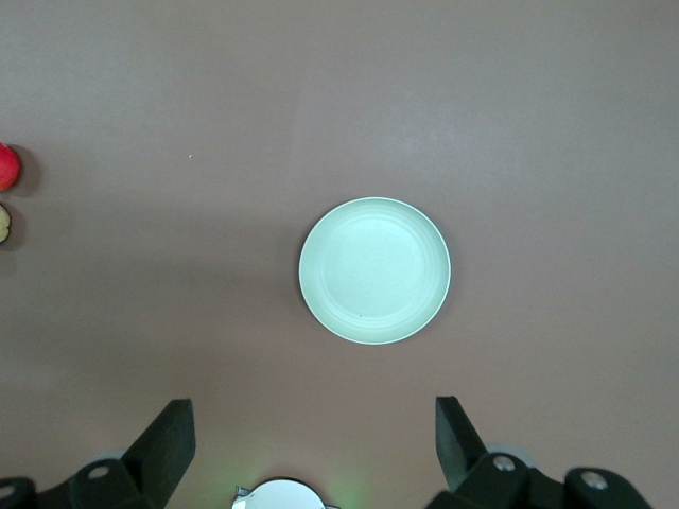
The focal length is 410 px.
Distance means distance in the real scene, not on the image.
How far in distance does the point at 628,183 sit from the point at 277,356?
0.589 m

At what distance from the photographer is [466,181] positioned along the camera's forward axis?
1.970ft

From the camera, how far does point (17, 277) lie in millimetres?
662

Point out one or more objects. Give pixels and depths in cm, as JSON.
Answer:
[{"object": "green plate", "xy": [375, 271], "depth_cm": 62.8}]

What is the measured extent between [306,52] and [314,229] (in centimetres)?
25.2

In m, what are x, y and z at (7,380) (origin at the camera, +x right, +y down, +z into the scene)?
(-0.572, 0.212, 0.696)

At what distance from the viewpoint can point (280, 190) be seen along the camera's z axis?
61.7 centimetres

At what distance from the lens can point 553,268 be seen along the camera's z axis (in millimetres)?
617

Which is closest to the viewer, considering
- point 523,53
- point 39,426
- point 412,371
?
point 523,53

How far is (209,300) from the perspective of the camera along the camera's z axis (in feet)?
2.145

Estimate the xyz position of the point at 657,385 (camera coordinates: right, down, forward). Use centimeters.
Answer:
(49.7, 20.4, 64.2)

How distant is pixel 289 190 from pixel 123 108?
27.4 centimetres

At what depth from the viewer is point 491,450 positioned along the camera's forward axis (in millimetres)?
677

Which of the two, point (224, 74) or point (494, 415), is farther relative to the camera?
point (494, 415)

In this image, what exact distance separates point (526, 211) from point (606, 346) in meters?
0.251

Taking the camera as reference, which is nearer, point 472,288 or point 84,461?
point 472,288

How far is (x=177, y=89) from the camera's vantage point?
0.598 meters

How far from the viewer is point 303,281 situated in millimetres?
622
